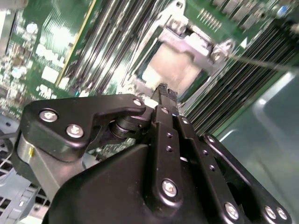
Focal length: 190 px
Input: Point x=98, y=8 is it farther from camera than the silvery cpu cover near x=199, y=44? Answer in JSON.
Output: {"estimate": false}
Input: What distance separates the thin metal lever rod near x=263, y=64 from the camera? Give it in centimeters. Answer in JSON.
Output: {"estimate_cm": 17}
Input: What's the distance from my viewpoint to point x=198, y=153? Give it in centimeters. Answer in JSON.
Output: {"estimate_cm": 9}
Input: Compute the depth of point x=259, y=21 in camera coordinates. Give it in centimeters. Answer in JSON.
Output: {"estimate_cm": 15}
Input: Can you tell if point x=155, y=129 is more than 20 centimeters away from the camera? Answer in JSON.
Output: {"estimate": false}
Input: How much farther away does point x=128, y=64 sit than point x=137, y=8? Give it in centimeters. Answer in JSON.
Output: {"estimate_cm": 2}
Input: dist the thin metal lever rod near x=263, y=64 to the silvery cpu cover near x=199, y=44? Give it in centimeters. Answer in JSON.
Output: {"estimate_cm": 6}
Input: depth of point x=185, y=60
Give it in centimeters. Answer in JSON.
Output: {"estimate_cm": 16}
